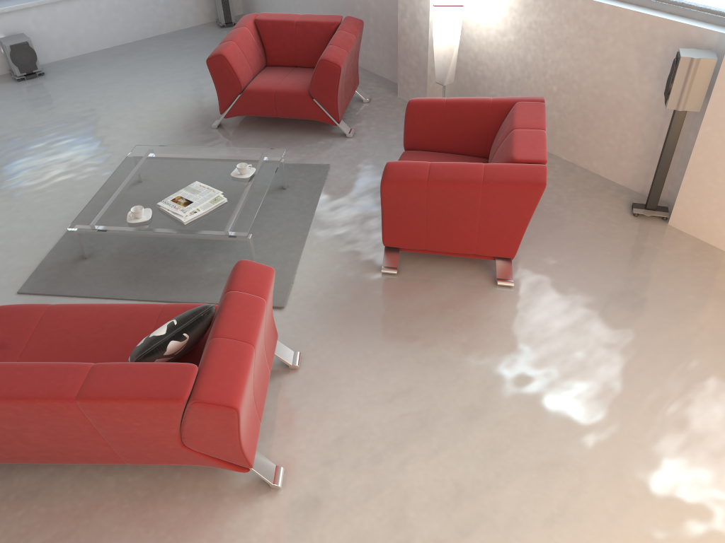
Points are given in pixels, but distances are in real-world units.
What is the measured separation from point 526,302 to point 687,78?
1622 millimetres

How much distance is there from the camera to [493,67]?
16.9 ft

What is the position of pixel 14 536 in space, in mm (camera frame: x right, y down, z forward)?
(-1476, 1125, 2663)

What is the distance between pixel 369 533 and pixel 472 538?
0.42m

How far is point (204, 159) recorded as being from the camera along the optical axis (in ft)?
14.9

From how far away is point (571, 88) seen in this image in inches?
183

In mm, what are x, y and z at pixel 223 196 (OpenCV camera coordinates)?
(-908, -488, 4099)

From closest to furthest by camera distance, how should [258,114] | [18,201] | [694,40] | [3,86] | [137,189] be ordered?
1. [694,40]
2. [137,189]
3. [18,201]
4. [258,114]
5. [3,86]

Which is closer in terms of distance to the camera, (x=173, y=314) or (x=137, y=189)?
(x=173, y=314)

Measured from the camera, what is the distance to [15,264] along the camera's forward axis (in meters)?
4.14

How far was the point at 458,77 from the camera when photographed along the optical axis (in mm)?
5520

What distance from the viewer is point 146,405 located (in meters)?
2.29

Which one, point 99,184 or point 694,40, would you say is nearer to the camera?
point 694,40

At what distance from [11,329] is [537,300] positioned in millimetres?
2822

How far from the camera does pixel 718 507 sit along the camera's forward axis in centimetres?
266

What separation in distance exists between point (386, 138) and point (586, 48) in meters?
1.71

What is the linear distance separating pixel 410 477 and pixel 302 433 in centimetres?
56

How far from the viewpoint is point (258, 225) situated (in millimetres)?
4374

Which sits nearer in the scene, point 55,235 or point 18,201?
point 55,235

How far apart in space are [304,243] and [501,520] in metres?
2.22

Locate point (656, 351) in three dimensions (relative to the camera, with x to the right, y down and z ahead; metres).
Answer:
(1.57, 0.43, 3.36)

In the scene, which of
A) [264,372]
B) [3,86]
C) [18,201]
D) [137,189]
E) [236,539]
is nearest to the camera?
[236,539]

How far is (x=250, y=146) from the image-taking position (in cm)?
531
